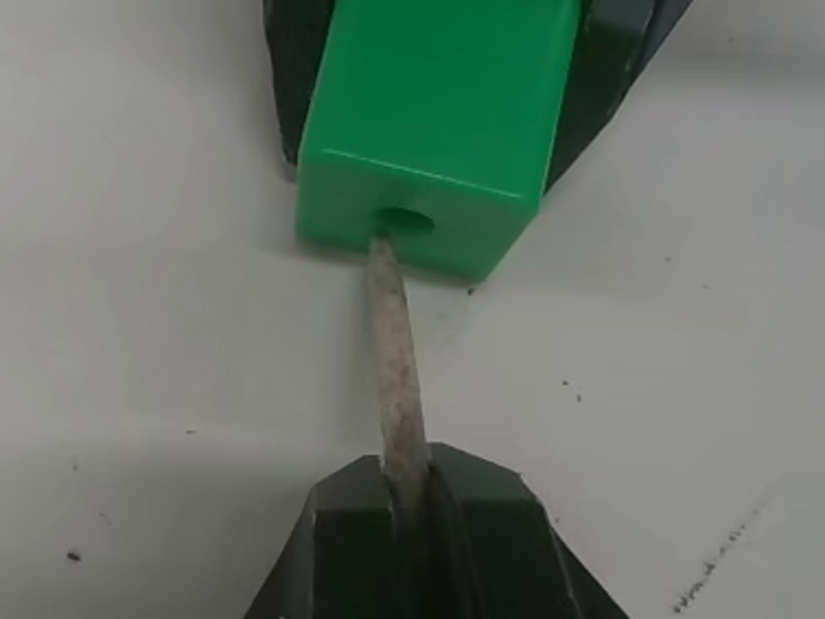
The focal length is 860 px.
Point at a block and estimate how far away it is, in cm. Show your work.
Pixel: (447, 53)
Opposite edges: (315, 84), (552, 140)
Span in the image = sqrt((552 - 315)**2 + (140 - 84)**2) = 244 px
Physical span ~ 2.9 cm
Distance = focal length * physical span / span in the image = 860 * 2.9 / 244 = 10.2 cm
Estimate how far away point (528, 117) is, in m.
0.102
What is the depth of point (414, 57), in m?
0.103
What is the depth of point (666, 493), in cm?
12.0
